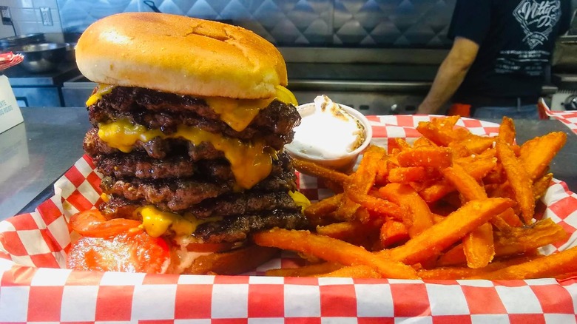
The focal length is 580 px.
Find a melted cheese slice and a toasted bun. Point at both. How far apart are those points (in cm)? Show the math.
Melted cheese slice: pixel (225, 105), depth ≈ 28.6 cm
Toasted bun: pixel (180, 55), depth ≈ 27.5 cm
Offset in the image plane ≈ 3.0 cm
Depth offset = 28.6 - 27.5 = 1.1 cm
Total distance = √(offset in the image plane² + depth offset²) = √(3.0² + 1.1²) = 3.2 cm
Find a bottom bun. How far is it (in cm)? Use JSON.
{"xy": [226, 261], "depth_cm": 31.8}
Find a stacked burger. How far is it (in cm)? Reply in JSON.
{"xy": [191, 132], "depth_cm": 29.5}
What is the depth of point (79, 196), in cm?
35.3
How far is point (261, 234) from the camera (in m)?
0.32
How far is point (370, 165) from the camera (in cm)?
34.5
